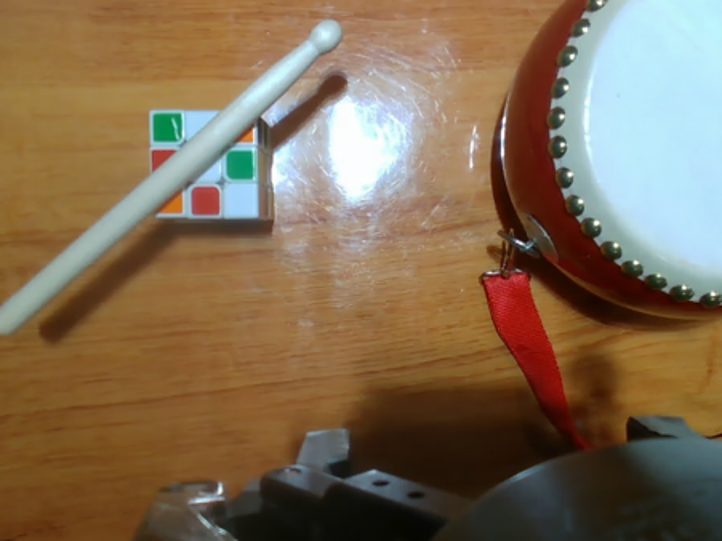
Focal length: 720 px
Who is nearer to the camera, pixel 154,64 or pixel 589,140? Pixel 589,140
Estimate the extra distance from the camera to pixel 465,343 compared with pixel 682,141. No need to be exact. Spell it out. Twelve centimetres
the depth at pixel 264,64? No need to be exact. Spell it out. Forty-two centimetres
